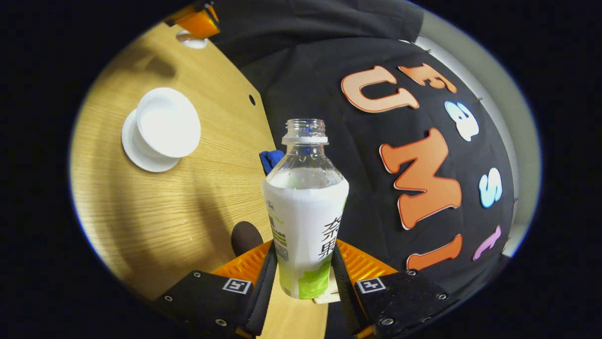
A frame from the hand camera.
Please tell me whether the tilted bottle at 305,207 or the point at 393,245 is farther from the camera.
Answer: the point at 393,245
